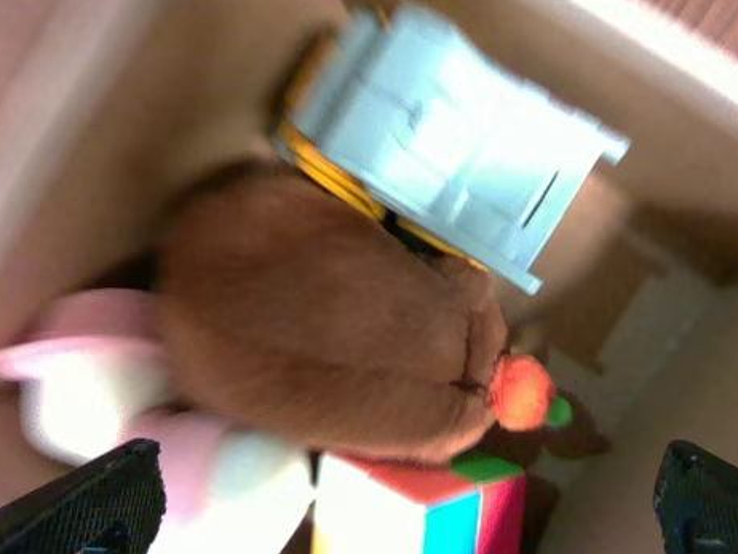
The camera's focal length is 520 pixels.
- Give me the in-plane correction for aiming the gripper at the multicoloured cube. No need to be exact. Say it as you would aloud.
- right: zero centimetres, then down: five centimetres
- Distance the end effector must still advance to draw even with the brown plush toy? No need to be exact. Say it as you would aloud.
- five centimetres
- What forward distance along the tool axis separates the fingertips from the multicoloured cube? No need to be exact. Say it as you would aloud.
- three centimetres
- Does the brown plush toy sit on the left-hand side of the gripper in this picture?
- yes
